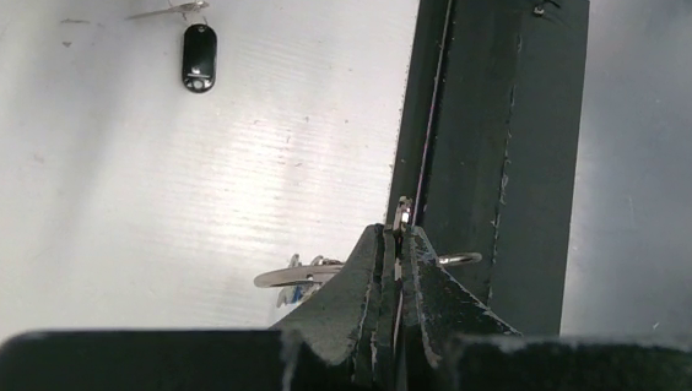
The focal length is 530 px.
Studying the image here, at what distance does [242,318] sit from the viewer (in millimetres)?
361

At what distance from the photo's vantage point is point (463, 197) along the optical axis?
1.330 feet

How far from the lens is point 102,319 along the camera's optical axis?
1.133 feet

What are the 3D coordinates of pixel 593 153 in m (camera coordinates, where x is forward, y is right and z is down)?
(0.436, 0.213, -0.036)

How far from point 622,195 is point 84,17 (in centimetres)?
43.4

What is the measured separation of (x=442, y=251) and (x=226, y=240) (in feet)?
0.505

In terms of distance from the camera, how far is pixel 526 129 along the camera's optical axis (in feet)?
1.396

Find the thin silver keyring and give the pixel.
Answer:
(293,271)

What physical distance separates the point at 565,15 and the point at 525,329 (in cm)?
27.5

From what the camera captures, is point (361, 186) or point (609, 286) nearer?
point (361, 186)

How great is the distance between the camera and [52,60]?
0.361 m

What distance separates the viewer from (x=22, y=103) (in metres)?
0.354

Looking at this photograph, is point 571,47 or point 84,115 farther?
point 571,47

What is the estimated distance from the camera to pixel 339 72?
0.399 metres

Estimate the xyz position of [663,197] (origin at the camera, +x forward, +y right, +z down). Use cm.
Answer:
(44.5, 28.2, 0.3)

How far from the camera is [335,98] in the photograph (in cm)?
39.6

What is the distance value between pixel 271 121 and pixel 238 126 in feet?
0.075

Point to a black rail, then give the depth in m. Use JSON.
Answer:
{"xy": [504, 119], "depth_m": 0.424}

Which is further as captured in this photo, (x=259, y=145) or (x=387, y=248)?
(x=259, y=145)
